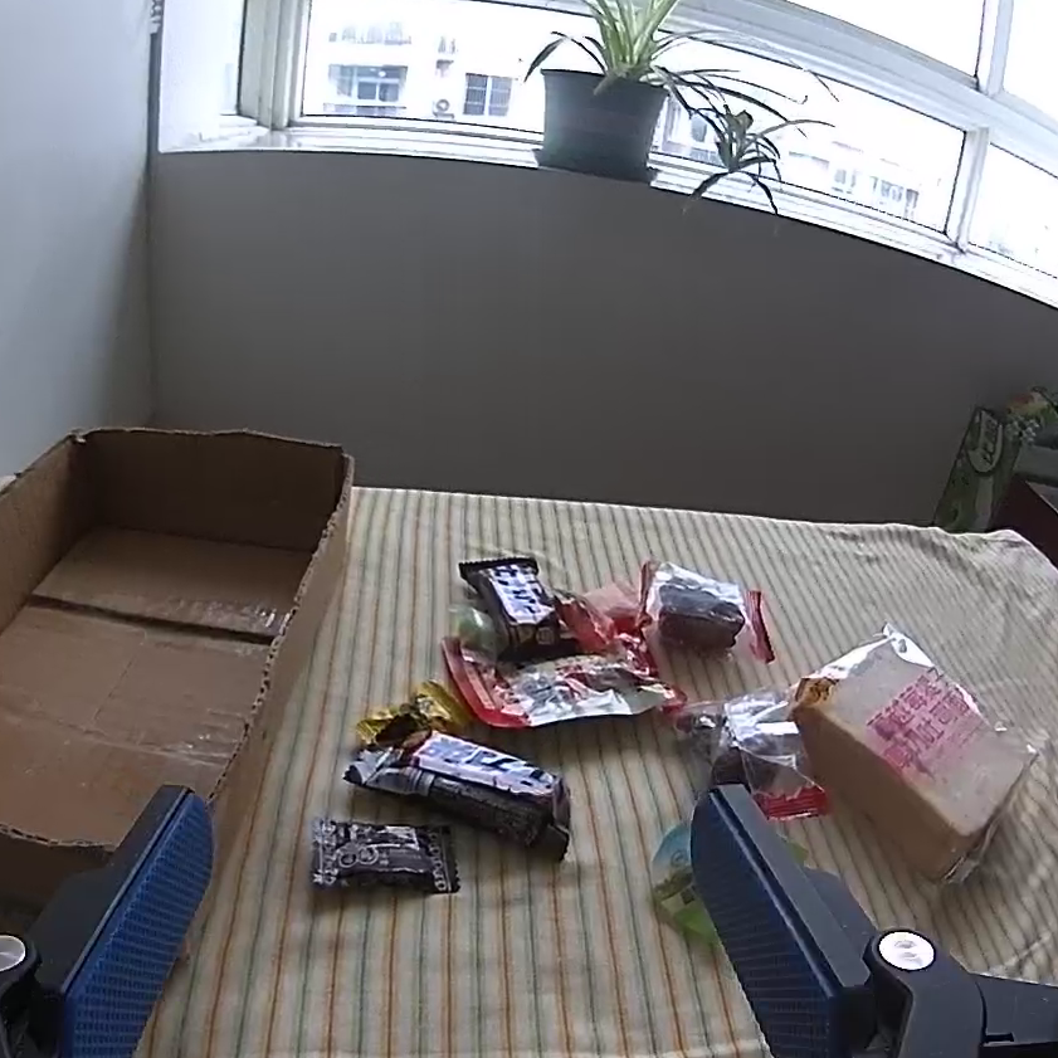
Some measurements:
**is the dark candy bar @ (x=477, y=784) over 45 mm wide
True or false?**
false

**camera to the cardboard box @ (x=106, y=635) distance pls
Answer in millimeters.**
Roughly 343 mm.

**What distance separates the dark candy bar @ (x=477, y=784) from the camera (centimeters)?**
The depth is 27.6 cm.

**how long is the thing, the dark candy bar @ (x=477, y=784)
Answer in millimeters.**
It comes to about 81 mm.

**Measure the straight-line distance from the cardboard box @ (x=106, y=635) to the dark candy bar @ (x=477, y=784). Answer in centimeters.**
approx 19.3 cm

